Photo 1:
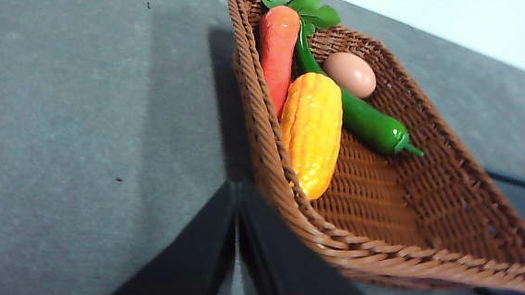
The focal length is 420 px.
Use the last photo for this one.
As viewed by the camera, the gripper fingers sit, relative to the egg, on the left.
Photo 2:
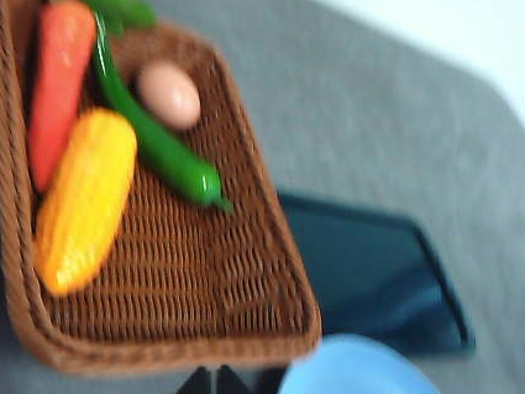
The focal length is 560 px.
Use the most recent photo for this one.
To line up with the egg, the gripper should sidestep left.
